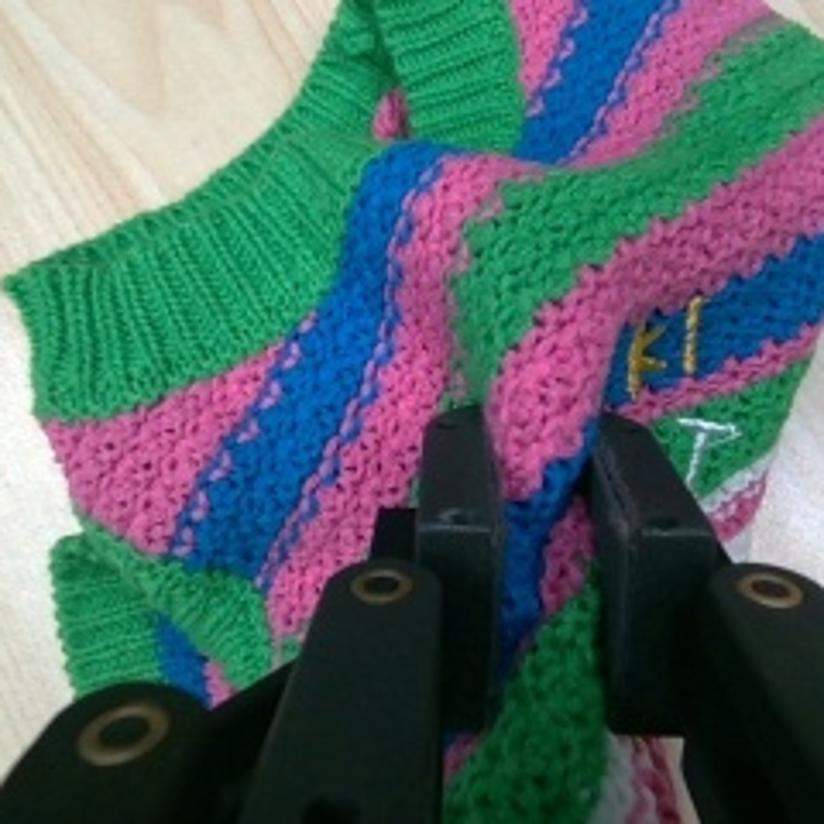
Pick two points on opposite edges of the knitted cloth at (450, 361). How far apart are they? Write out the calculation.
True size ≈ 12.2 cm
Edges: (80, 245), (768, 462)
Size in pixels = √((768 − 80)² + (462 − 245)²) = 721 px
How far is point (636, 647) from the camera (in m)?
0.075
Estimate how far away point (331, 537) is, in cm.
10.7
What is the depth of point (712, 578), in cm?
7.1
